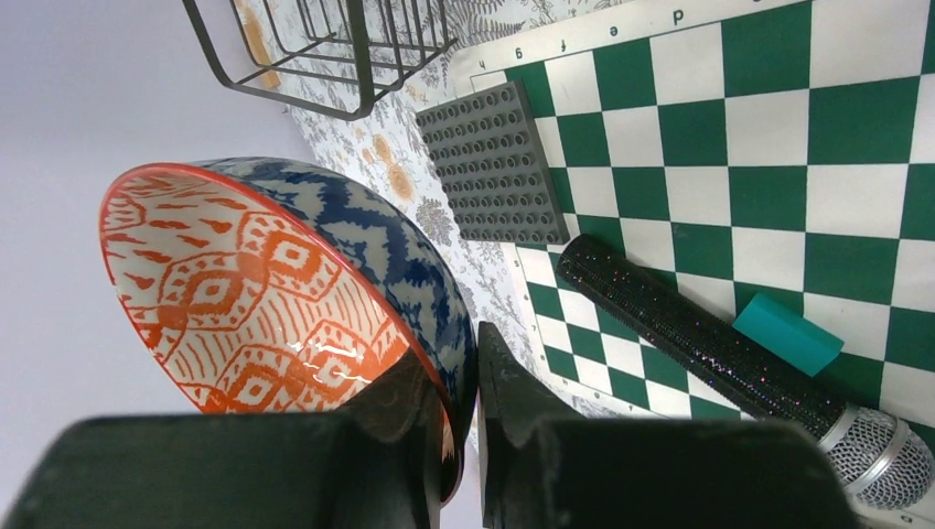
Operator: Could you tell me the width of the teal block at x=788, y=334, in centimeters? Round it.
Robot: 3 cm.
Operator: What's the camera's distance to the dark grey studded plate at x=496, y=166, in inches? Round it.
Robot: 15 in.
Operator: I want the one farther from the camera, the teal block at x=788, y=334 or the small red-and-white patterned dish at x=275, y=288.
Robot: The teal block.
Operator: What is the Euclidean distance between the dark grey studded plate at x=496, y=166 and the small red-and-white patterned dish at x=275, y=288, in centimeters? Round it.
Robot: 25 cm.
